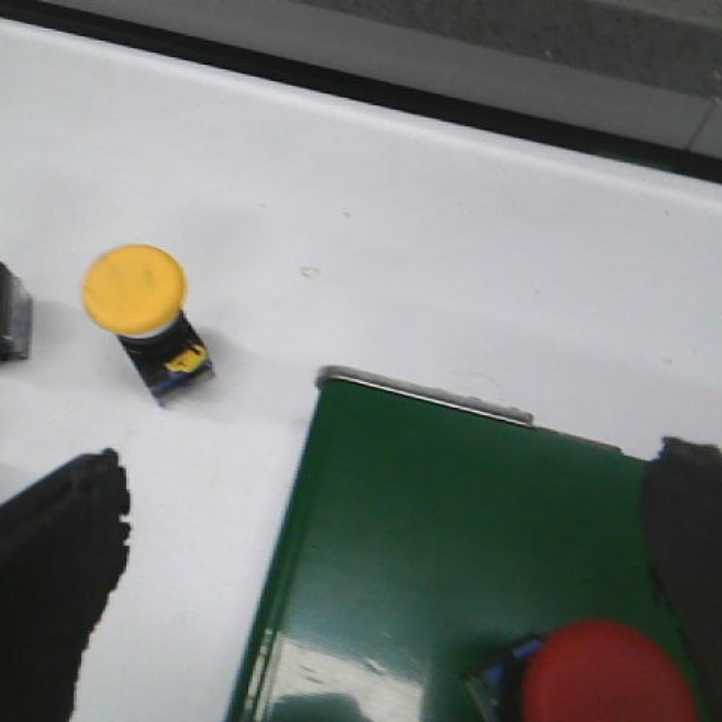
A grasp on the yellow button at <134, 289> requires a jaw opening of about 1.5 inches.
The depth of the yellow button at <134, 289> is 10.9 inches.
